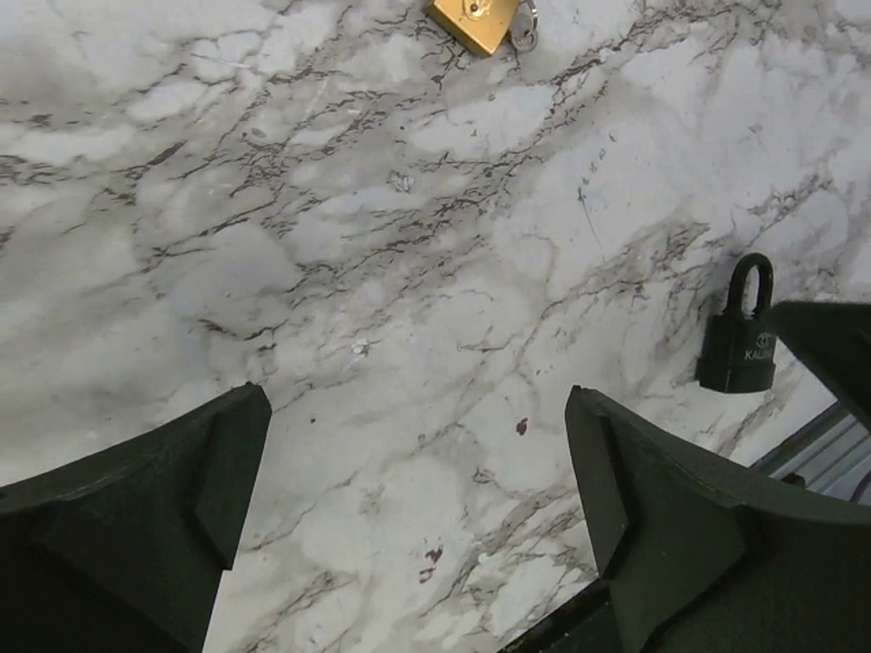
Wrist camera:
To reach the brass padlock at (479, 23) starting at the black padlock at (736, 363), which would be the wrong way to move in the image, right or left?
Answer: right
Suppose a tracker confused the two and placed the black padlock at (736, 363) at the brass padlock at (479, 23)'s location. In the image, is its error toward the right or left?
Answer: left
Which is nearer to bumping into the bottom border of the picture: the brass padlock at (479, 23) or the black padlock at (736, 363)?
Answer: the black padlock
